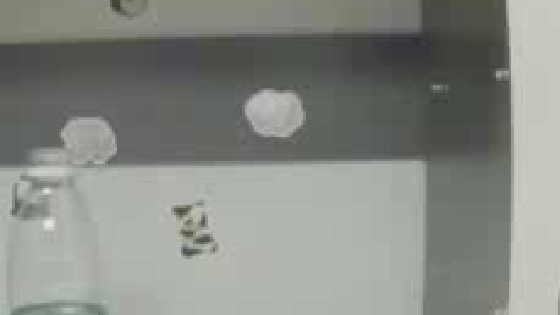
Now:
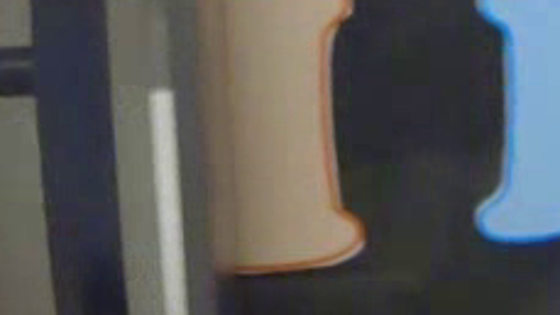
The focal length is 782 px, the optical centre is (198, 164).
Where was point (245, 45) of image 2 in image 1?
hidden
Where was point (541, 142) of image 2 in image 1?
out of view
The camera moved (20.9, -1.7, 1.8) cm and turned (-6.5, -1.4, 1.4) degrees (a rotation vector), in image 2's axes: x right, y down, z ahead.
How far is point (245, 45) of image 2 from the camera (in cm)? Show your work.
In image 1: hidden, so can't triangulate
Depth by eye ≈ 69.9 cm
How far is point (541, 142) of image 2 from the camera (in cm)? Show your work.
In image 1: out of view, so can't triangulate
Depth by eye ≈ 70.4 cm
